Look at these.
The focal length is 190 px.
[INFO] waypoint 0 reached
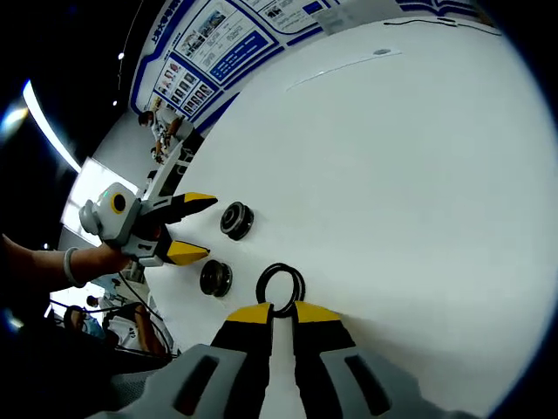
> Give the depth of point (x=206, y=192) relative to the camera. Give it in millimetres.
It's about 357 millimetres away.
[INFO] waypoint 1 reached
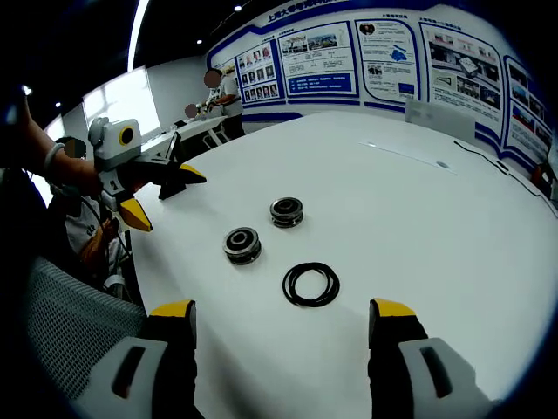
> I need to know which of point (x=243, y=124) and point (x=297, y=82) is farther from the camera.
Point (x=243, y=124) is the farther one.
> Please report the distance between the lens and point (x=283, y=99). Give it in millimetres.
Point (x=283, y=99) sits about 2422 millimetres away.
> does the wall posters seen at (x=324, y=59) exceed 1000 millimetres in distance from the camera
Yes
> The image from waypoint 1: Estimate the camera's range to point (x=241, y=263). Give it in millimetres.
Approximately 188 millimetres.
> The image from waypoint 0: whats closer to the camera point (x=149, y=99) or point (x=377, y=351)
Should be point (x=377, y=351).
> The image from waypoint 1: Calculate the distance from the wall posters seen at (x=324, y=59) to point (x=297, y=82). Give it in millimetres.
Just about 560 millimetres.
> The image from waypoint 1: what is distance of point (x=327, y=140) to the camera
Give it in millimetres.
It's roughly 500 millimetres from the lens.
